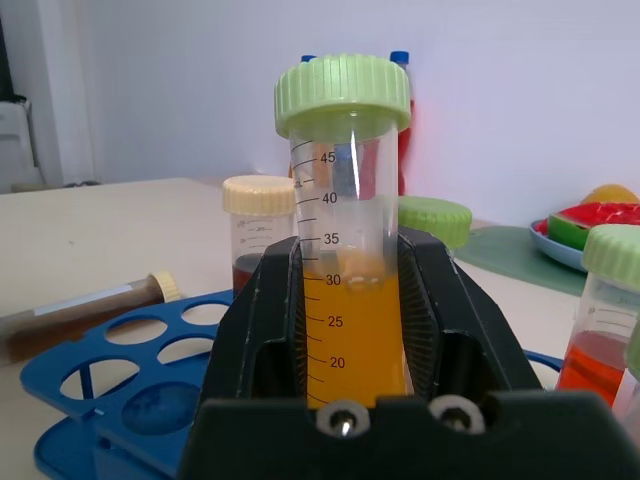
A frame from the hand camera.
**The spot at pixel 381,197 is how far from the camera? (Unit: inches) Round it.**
The depth of the spot at pixel 381,197 is 4 in.

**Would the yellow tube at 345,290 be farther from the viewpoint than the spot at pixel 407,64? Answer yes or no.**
No.

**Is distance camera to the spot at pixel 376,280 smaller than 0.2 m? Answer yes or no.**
Yes.

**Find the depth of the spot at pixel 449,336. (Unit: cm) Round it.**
Along the camera's viewing axis, the spot at pixel 449,336 is 6 cm out.

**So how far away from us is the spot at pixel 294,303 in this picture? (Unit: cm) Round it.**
From the viewpoint of this photo, the spot at pixel 294,303 is 7 cm away.

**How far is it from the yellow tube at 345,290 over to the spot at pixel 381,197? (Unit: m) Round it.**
The straight-line distance between the yellow tube at 345,290 and the spot at pixel 381,197 is 0.02 m.

